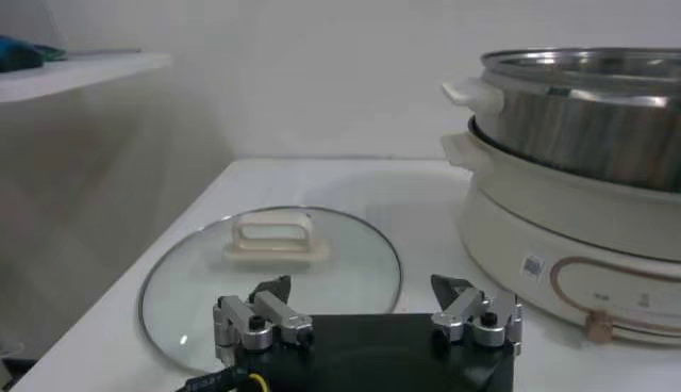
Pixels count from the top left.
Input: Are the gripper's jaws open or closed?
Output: Open
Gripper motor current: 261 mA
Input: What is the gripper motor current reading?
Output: 261 mA
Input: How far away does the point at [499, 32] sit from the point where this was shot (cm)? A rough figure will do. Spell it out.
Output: Sixty centimetres.
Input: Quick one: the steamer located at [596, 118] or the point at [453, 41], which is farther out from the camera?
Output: The point at [453, 41].
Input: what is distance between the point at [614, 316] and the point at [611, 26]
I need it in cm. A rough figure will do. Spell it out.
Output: Fifty-four centimetres.
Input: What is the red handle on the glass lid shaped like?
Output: The handle is cream, not red; it's a loop.
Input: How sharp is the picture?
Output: Slightly soft and grainy
